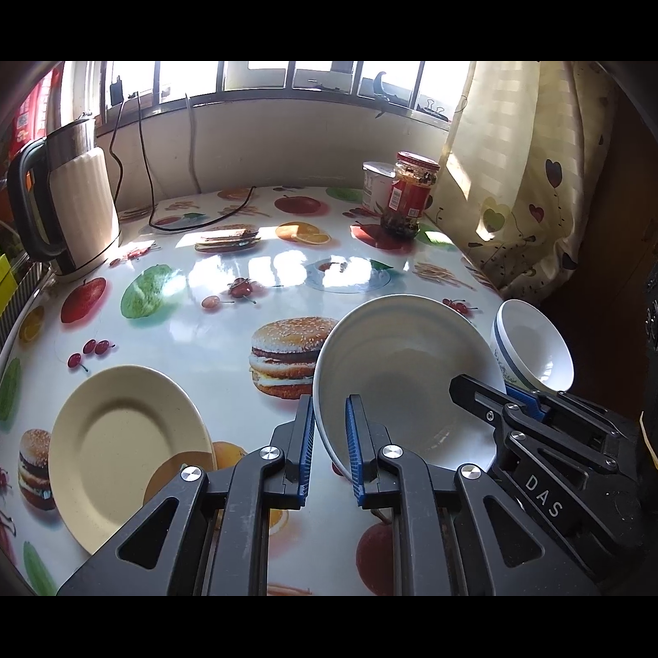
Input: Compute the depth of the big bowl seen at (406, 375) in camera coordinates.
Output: 15.1 cm
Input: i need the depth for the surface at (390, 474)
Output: 7.0 cm
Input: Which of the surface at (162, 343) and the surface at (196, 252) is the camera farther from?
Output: the surface at (196, 252)
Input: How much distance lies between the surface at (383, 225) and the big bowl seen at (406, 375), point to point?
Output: 30.6 cm
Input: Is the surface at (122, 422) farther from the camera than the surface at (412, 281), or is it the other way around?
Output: the surface at (412, 281)
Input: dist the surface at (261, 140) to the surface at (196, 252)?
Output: 31.4 cm
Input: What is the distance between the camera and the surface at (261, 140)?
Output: 41.1 cm
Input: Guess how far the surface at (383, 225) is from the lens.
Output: 38.4 cm
